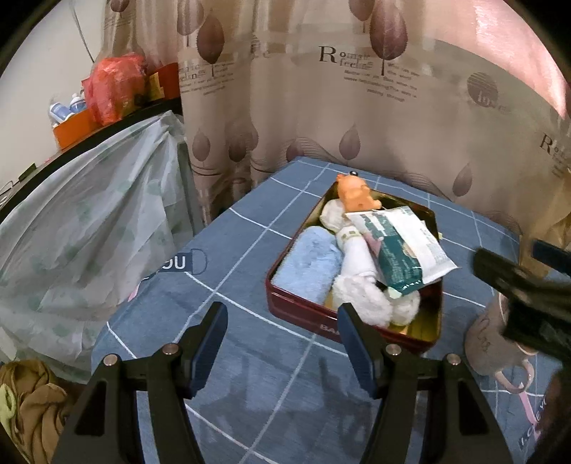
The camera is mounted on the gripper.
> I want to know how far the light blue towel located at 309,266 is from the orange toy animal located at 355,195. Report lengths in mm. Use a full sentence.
The distance from the light blue towel located at 309,266 to the orange toy animal located at 355,195 is 115 mm.
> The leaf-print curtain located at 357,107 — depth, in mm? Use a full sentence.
The z-distance from the camera to the leaf-print curtain located at 357,107 is 377 mm.
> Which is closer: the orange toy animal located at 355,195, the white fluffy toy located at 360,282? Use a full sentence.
Comparing the orange toy animal located at 355,195 with the white fluffy toy located at 360,282, the nearer to the camera is the white fluffy toy.
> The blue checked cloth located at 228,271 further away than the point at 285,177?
Nope.
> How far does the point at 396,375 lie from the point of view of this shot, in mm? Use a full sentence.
The camera is separated from the point at 396,375 by 57 mm.
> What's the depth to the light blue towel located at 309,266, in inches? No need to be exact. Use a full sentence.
The distance between the lens and the light blue towel located at 309,266 is 9 in.
